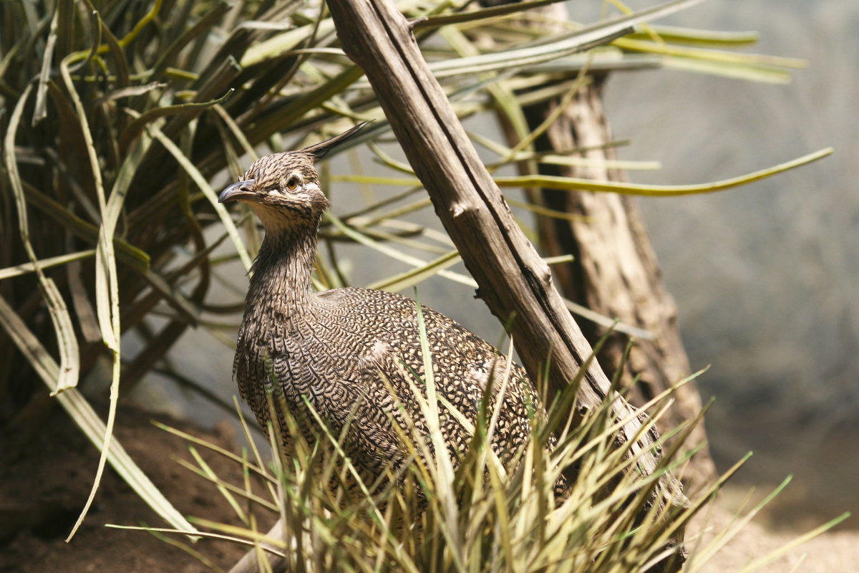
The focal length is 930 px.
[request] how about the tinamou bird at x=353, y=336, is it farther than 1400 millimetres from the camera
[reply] No.
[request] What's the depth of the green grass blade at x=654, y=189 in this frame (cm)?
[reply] Around 57.6 centimetres.
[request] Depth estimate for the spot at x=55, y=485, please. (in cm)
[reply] Around 72.1 centimetres.
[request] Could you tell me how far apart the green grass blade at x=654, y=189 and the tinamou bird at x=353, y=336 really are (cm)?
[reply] Around 20.8 centimetres.
